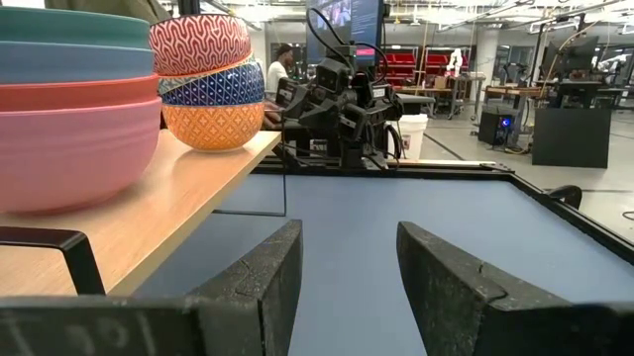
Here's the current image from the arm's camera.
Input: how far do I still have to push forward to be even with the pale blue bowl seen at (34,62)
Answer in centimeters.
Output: 8.6cm.
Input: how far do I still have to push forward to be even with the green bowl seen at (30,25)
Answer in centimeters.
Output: 9.7cm.
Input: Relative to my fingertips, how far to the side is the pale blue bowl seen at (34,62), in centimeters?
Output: Left by 16.5cm.
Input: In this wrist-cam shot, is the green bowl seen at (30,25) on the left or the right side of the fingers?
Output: Left.
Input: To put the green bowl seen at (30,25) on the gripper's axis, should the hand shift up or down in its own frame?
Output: Up.
